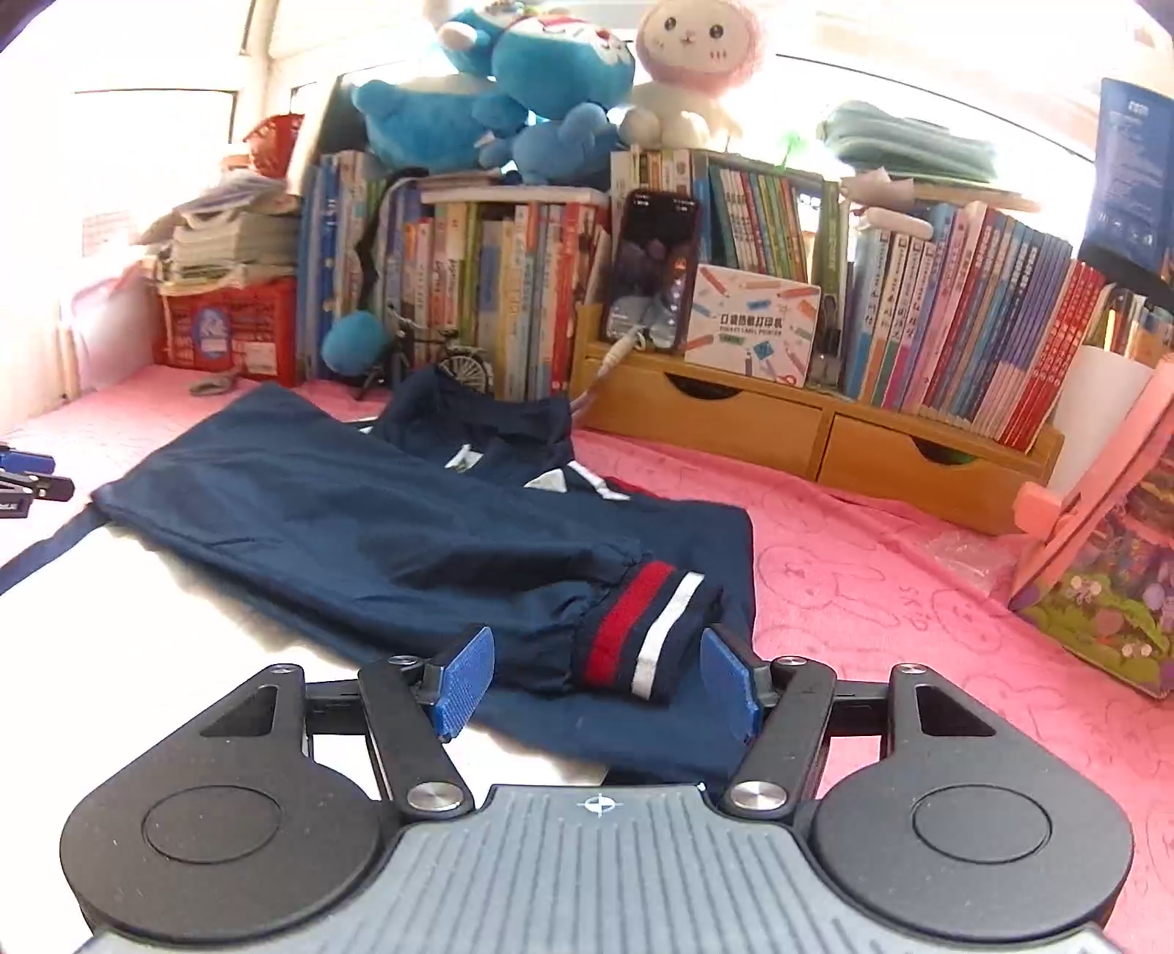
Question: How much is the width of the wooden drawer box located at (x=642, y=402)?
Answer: Around 2.4in across.

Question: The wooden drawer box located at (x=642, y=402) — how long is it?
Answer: close to 8.1in

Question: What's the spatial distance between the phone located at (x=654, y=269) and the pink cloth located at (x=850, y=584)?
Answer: About 13.2in apart.

